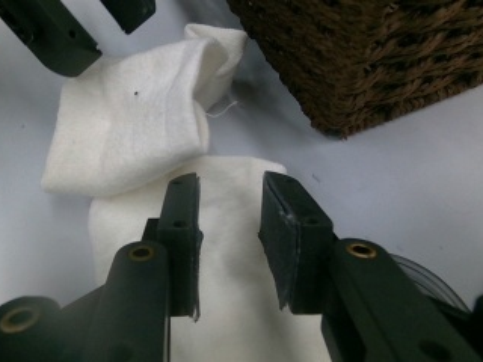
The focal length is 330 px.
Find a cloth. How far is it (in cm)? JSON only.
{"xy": [132, 127], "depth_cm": 12.0}
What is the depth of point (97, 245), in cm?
13.8
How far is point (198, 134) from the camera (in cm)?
10.3
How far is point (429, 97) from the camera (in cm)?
15.2
